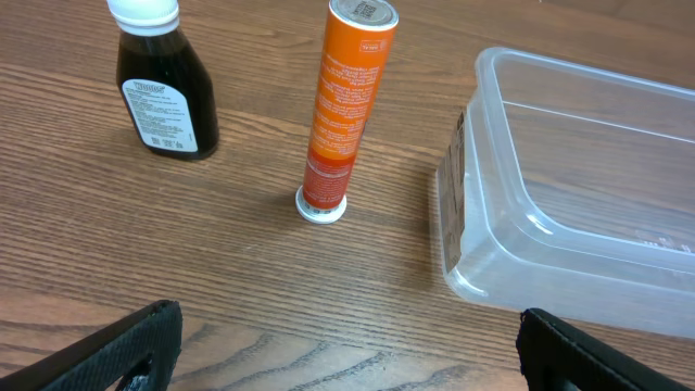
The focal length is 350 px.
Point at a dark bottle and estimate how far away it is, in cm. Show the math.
Pixel: (163, 79)
Edge pixels: (117, 85), (206, 72)
Span in the image = √((206 − 117)² + (85 − 72)²) = 90 px
Real span ≈ 4.8 cm
Depth = focal length × real span ÷ span in the image = 350 × 4.8 ÷ 90 = 18.7 cm
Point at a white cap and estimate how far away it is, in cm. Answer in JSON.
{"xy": [146, 16], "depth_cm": 16.3}
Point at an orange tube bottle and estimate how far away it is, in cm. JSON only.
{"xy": [363, 20], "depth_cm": 12.9}
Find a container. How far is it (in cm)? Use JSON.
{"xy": [576, 242], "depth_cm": 14.2}
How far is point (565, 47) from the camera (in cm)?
45.3
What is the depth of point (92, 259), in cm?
19.5
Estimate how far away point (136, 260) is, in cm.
19.9
